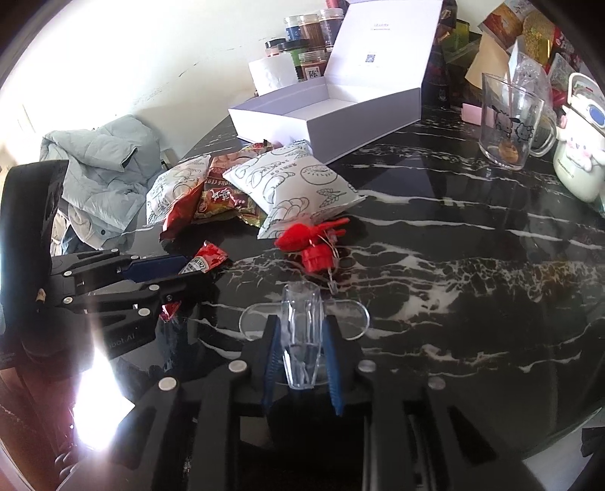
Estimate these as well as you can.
Between the spot at (271, 62) and the spot at (273, 325), the lens is nearest to the spot at (273, 325).
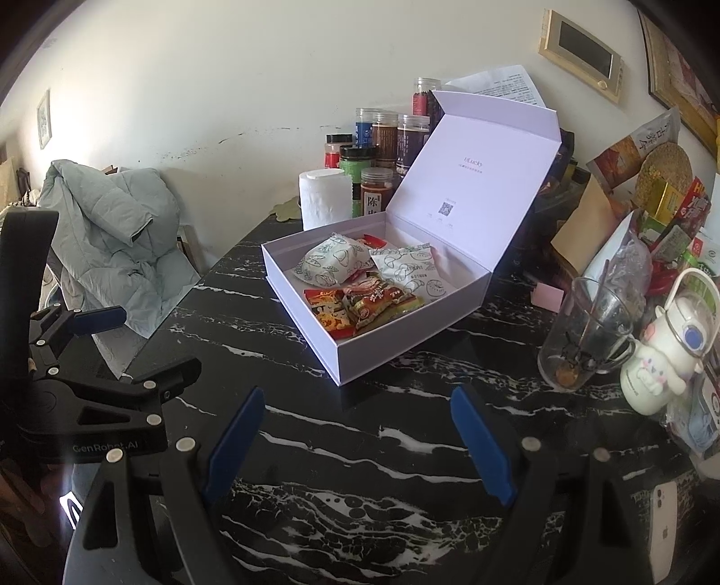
Between the spot at (166, 214) and the spot at (583, 372), the lens is nearest to the spot at (583, 372).
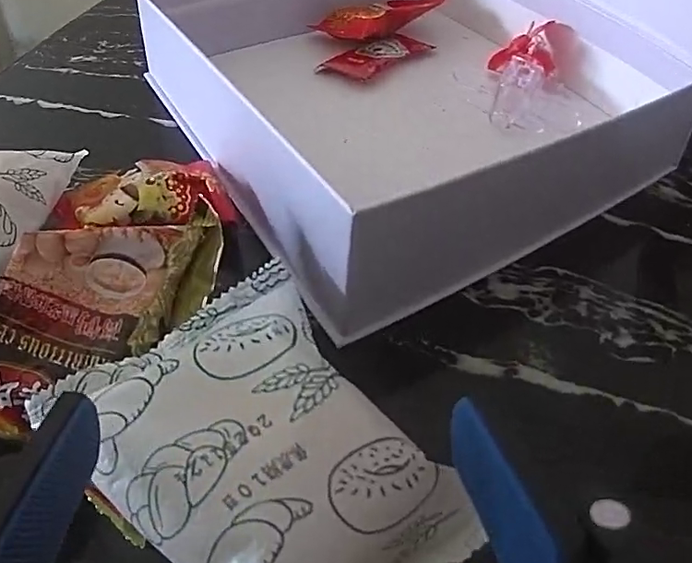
Between the spot at (463, 270) and the spot at (363, 545), the lens is nearest to the spot at (363, 545).
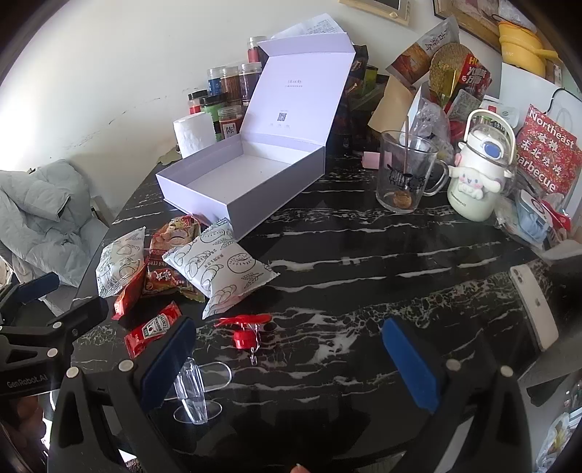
Between the spot at (440, 227) and the spot at (229, 186), the lens is nearest to the spot at (440, 227).
